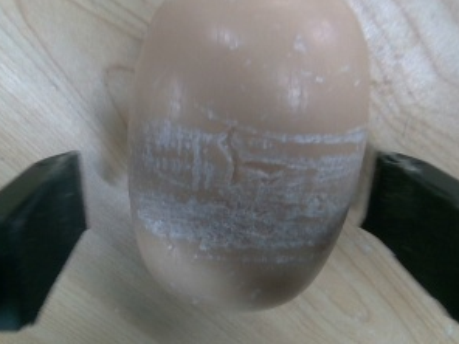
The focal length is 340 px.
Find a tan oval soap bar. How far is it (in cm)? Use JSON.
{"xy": [250, 107], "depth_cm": 6.7}
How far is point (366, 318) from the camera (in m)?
0.12
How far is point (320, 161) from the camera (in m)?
0.07
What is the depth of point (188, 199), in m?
0.08
